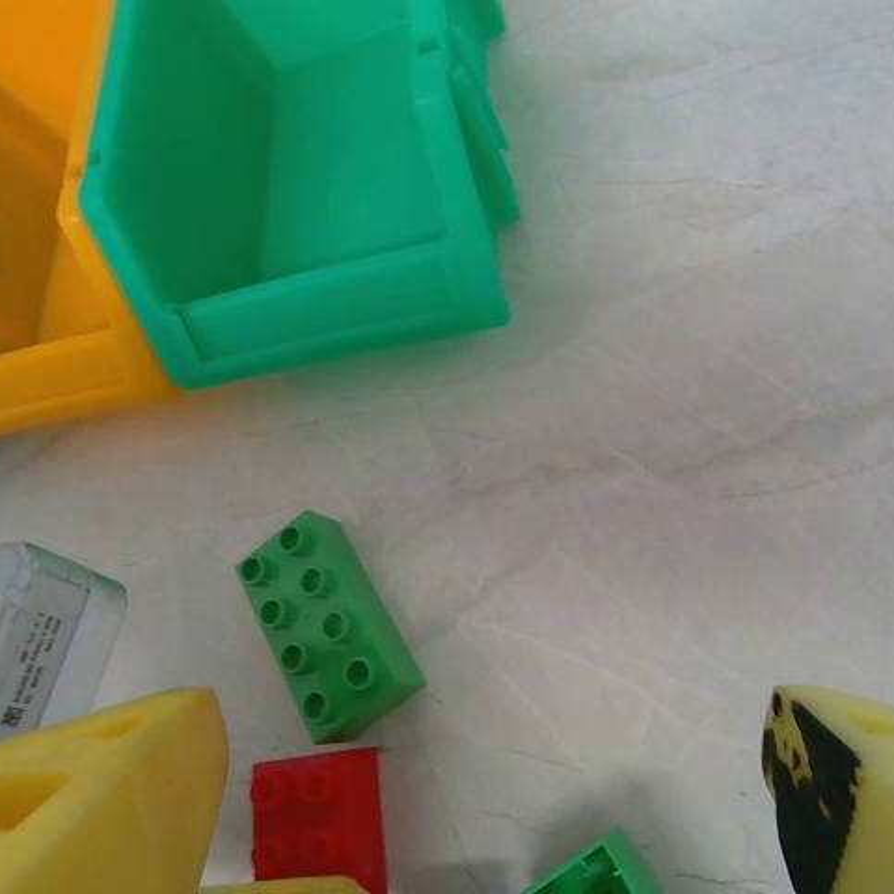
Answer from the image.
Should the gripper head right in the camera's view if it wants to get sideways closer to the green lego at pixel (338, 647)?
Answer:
no
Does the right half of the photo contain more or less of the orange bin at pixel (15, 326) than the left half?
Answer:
less
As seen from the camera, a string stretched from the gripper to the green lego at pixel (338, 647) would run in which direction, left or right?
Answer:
left
